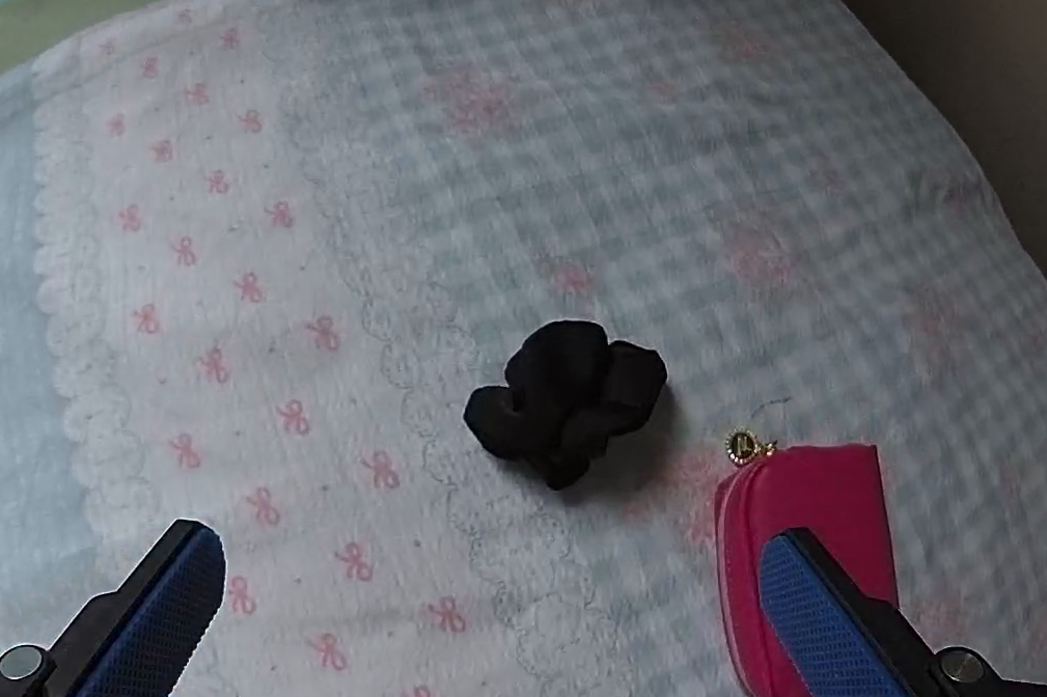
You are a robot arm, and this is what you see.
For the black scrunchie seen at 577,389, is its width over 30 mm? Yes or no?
yes
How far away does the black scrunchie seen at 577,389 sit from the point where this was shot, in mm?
219 mm
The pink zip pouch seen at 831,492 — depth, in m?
0.211 m
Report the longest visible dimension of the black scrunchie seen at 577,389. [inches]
2.5 in
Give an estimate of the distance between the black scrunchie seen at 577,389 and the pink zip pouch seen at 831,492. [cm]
10.5 cm
